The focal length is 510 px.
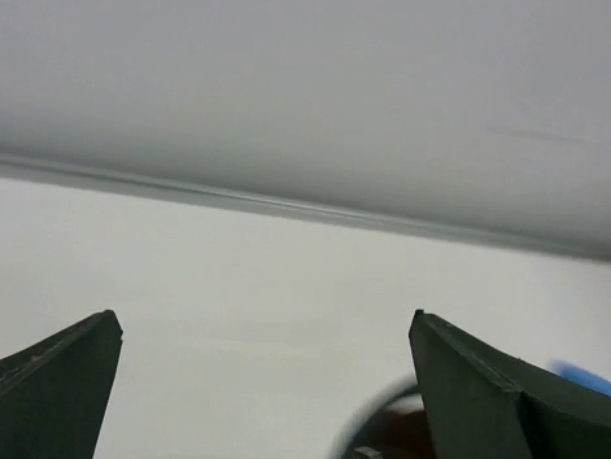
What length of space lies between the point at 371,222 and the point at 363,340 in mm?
179

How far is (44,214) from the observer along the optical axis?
1.786 ft

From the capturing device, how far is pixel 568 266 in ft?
2.405

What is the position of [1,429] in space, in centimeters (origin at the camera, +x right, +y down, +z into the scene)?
(-5.3, 3.5, 8.5)

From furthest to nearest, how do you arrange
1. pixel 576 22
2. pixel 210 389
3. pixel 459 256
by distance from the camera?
pixel 459 256, pixel 576 22, pixel 210 389

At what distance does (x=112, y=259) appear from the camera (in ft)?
1.748

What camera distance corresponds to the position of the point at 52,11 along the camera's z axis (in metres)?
0.485

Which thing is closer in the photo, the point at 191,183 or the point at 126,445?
the point at 126,445

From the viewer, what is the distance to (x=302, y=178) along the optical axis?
26.28 inches

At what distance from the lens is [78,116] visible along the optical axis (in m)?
0.572

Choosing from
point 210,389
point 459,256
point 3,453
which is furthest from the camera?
point 459,256

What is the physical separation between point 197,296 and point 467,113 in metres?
0.373

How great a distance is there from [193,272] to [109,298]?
0.093 metres

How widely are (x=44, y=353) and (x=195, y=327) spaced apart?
41.6cm

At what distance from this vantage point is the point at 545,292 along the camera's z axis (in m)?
0.687

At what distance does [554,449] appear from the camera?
7.2 centimetres

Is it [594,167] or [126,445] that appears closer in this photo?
[126,445]

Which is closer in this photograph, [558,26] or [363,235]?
[558,26]

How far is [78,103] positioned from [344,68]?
0.293 metres

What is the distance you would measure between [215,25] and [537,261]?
20.67 inches

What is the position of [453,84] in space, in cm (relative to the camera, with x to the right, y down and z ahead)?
(16.3, -15.9, 57.7)

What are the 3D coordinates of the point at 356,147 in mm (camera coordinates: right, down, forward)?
(62, -100, 634)

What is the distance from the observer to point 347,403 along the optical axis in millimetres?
505
